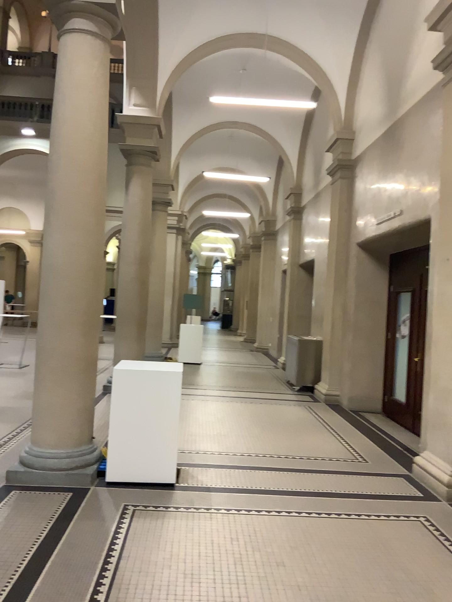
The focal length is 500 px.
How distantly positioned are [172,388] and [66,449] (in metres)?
1.08

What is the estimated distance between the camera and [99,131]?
445cm

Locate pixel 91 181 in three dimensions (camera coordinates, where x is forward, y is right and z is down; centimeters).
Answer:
(445, -118, -101)

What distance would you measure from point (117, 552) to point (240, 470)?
5.92 feet

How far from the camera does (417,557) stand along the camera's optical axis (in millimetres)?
3324

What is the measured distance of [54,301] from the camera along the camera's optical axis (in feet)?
14.2

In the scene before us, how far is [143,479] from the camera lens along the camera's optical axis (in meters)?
4.32

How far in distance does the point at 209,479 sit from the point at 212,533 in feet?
3.29

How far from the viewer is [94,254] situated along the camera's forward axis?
4547mm

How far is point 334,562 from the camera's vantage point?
3.21 meters

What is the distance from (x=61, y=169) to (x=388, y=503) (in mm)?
4012

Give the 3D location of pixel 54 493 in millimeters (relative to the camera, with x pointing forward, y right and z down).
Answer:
(4027, -1369, 1599)

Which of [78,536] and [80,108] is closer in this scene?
[78,536]

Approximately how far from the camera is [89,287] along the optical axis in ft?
14.8

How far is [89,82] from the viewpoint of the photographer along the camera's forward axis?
4.40 metres

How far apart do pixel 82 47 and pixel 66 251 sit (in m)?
1.79

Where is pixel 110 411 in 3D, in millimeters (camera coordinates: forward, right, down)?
(4367, -994, 1018)

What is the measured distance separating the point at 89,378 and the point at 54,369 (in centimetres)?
37

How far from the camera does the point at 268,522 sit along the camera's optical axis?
146 inches
